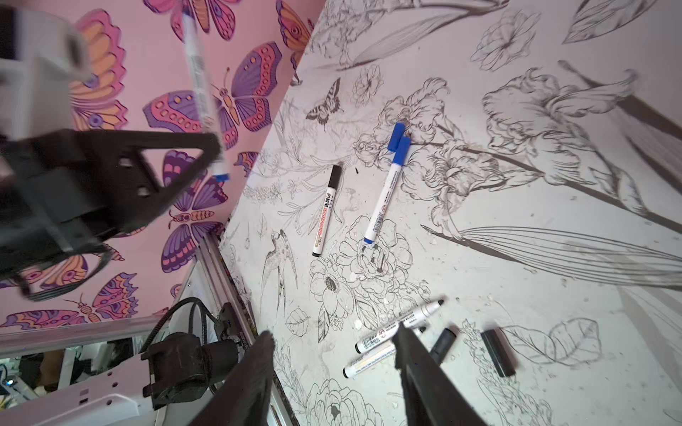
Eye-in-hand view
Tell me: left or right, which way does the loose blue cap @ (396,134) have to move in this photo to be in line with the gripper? Left.
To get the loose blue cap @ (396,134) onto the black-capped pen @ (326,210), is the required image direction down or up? Down.
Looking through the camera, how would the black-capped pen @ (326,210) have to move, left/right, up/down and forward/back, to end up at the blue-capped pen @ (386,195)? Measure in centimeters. Right by 7.9 cm, up by 1.9 cm, back by 6.2 cm.
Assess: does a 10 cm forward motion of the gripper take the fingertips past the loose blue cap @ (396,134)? No.
